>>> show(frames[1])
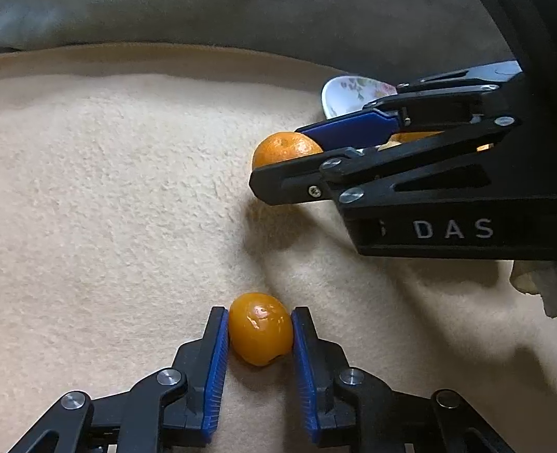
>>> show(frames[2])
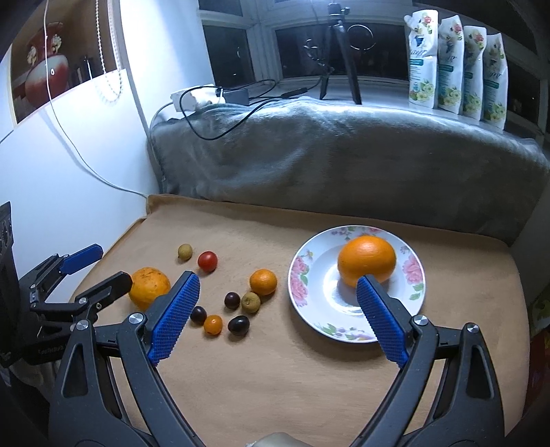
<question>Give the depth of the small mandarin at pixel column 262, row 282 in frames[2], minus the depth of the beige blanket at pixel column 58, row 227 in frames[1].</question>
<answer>136 mm.</answer>
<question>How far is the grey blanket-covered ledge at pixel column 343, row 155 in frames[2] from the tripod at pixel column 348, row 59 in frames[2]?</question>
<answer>187 mm.</answer>
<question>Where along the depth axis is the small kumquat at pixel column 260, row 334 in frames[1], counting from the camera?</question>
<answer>107 mm.</answer>
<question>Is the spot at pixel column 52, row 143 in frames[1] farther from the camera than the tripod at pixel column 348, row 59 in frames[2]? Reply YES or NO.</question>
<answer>NO.</answer>
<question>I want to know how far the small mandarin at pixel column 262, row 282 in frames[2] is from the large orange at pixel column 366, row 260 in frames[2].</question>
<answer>130 mm.</answer>
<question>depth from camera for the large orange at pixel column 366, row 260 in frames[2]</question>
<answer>221 mm.</answer>
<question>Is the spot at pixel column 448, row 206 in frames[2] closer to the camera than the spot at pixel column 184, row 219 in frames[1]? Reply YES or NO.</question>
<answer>NO.</answer>
